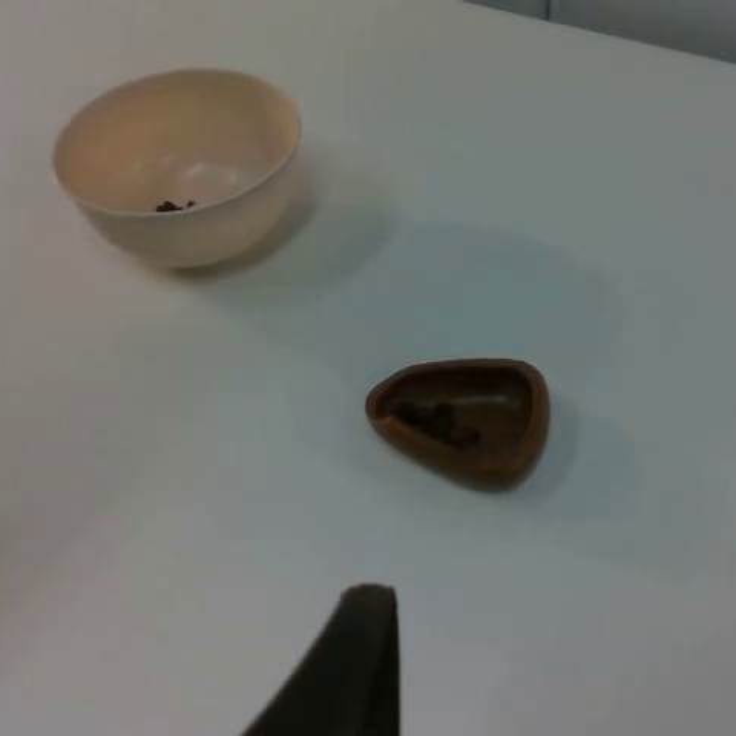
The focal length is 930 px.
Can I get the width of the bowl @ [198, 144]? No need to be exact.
137 mm
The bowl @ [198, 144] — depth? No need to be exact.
622 mm
